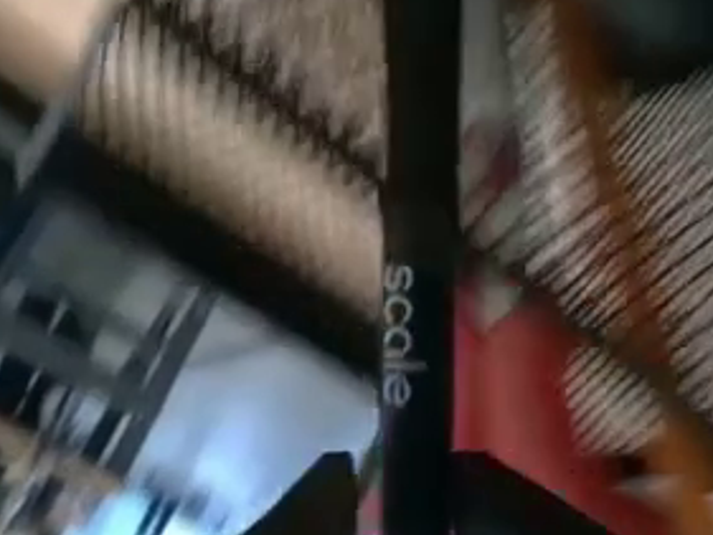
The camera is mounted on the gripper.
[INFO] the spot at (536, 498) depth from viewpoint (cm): 9
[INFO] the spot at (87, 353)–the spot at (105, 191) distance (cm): 279
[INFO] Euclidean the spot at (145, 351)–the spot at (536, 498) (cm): 311
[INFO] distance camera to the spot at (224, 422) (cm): 326
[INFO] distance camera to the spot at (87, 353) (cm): 297
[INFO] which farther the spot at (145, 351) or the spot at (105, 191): spot at (145, 351)
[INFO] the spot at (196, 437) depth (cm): 322
